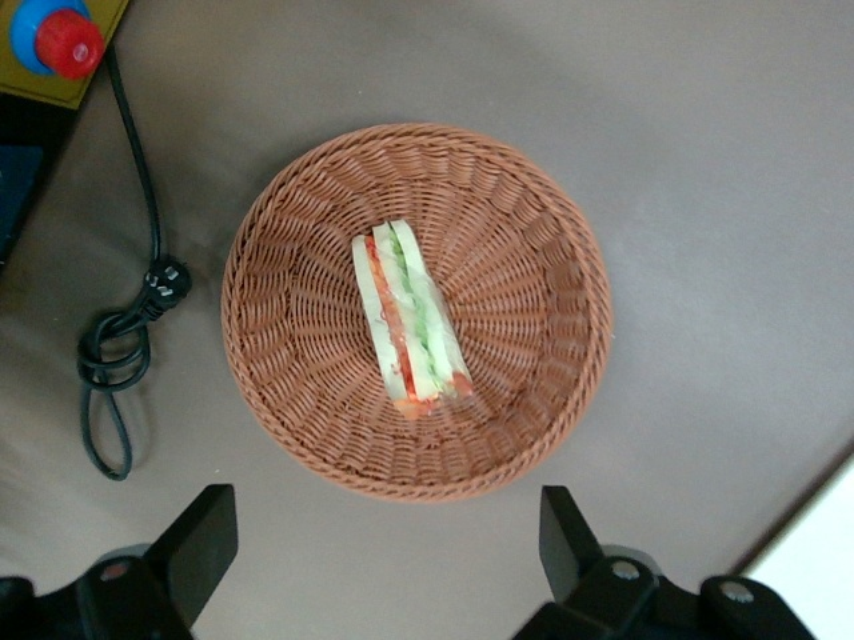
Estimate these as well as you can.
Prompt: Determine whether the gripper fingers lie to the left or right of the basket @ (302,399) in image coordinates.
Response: right

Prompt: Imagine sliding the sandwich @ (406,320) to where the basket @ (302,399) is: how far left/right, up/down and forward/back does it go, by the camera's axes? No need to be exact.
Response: left by 9 centimetres; down by 7 centimetres; forward by 9 centimetres

